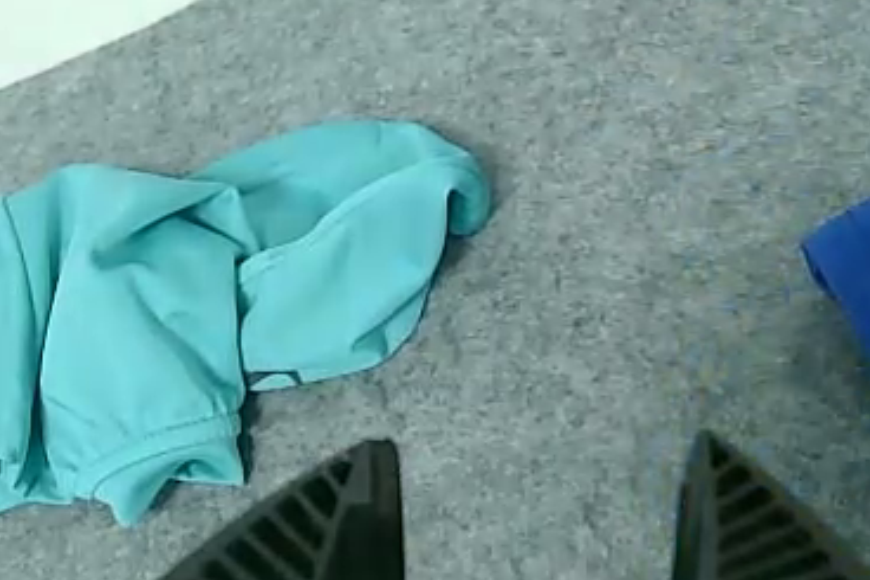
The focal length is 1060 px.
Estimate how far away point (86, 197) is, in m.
0.403
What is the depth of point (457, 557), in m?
0.349
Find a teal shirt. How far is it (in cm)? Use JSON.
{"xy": [164, 316], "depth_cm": 36.5}
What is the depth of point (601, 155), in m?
0.401
